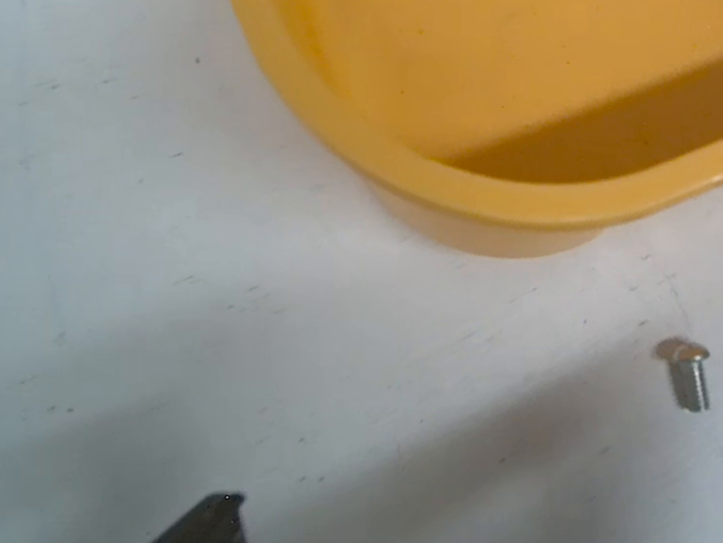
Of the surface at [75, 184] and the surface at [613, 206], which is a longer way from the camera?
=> surface at [75, 184]
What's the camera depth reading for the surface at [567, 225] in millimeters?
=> 91
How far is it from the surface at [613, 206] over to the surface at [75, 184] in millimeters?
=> 127
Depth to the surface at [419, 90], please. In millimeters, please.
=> 166
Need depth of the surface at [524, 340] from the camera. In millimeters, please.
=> 152
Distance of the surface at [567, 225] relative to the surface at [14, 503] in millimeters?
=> 120
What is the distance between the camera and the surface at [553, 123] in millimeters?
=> 160
